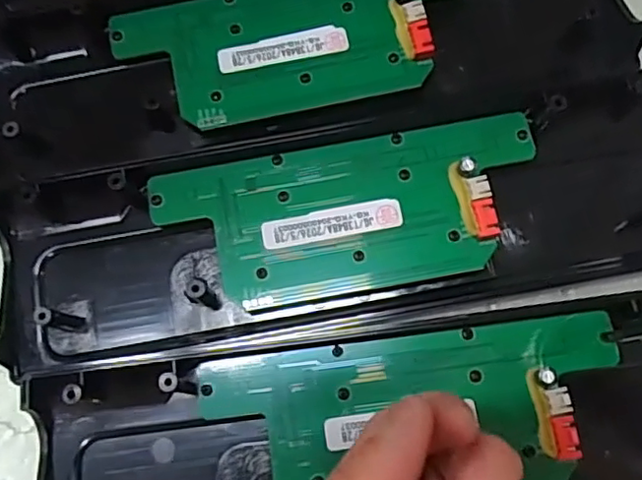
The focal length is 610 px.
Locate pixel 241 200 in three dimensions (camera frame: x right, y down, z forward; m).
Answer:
(-0.028, -0.014, 0.219)

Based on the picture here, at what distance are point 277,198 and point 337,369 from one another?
0.208 feet

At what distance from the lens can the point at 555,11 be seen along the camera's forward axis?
0.24m

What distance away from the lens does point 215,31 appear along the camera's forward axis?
0.24 m

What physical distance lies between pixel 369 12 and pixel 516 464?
167mm

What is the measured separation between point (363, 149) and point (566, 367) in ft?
0.33

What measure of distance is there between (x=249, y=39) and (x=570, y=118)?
12.6 cm

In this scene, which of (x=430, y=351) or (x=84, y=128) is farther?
(x=84, y=128)

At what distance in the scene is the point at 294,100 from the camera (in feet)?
0.75

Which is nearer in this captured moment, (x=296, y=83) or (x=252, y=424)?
(x=252, y=424)

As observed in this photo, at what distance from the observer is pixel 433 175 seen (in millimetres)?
219

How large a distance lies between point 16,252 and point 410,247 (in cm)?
14.0

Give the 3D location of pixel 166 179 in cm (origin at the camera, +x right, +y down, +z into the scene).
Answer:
(-5.6, -2.2, 22.2)

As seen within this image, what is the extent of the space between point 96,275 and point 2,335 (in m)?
0.04

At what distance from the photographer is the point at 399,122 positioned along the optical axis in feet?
0.74

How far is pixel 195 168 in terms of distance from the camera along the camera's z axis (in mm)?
224

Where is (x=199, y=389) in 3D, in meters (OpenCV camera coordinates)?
(-0.040, 0.050, 0.205)

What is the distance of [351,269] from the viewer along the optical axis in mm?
213

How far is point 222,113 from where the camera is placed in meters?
0.23

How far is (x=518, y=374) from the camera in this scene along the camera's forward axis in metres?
0.20
